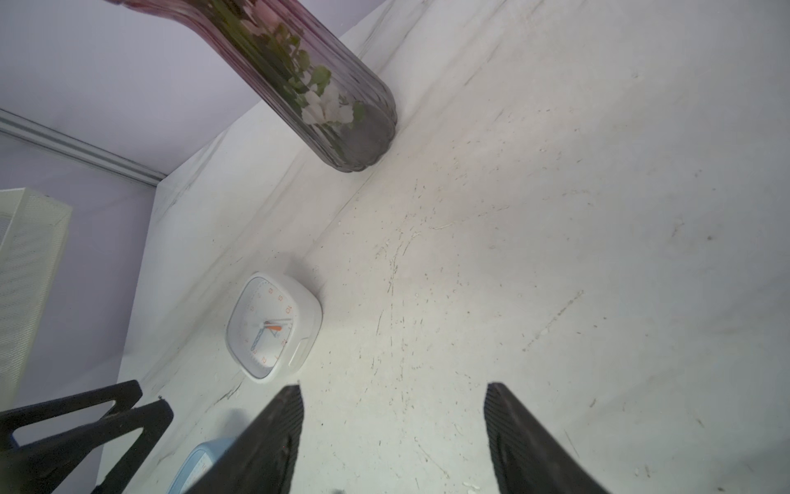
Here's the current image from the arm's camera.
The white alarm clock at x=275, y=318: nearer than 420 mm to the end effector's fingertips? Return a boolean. true
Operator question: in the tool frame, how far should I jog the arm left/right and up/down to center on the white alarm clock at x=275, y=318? left 121 mm and down 107 mm
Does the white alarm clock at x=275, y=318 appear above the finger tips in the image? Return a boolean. true
